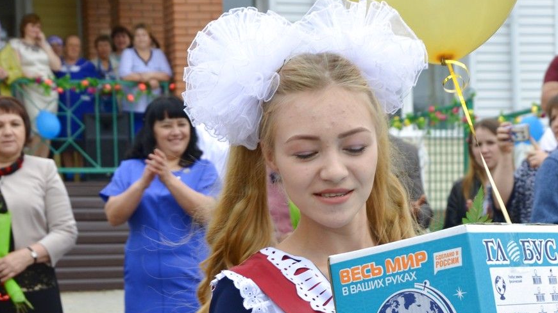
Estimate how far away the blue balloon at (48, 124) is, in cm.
1245.3
